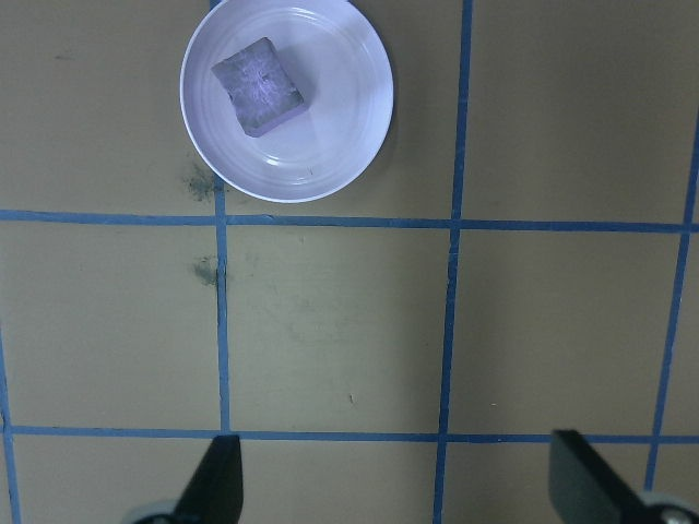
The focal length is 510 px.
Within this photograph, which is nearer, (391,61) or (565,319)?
(391,61)

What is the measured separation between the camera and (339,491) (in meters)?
0.573

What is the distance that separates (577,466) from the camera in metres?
0.126

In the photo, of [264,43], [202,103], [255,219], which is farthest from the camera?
[255,219]

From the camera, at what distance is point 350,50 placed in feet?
1.587

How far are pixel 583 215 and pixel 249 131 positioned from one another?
34.4 centimetres

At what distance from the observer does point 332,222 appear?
52.0 cm

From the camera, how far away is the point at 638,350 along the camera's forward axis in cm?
54.6

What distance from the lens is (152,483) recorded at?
1.866 ft

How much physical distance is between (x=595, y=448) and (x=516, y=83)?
1.339ft

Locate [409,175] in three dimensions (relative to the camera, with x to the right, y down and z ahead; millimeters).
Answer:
(54, -85, 512)

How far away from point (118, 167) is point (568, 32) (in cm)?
46.4

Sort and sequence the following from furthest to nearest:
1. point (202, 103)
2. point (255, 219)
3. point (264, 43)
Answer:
point (255, 219), point (202, 103), point (264, 43)

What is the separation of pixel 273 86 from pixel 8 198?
0.307 metres

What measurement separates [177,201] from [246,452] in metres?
0.286

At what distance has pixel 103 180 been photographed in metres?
0.510

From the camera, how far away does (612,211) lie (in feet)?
1.706

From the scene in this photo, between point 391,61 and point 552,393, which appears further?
point 552,393

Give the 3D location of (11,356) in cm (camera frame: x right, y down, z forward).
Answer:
(-37.1, 10.5, 54.1)

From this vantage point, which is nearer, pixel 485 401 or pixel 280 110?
pixel 280 110

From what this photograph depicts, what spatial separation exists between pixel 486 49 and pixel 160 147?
0.336m

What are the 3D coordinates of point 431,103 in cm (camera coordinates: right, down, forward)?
(7.5, -15.4, 50.0)

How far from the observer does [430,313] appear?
0.538 metres
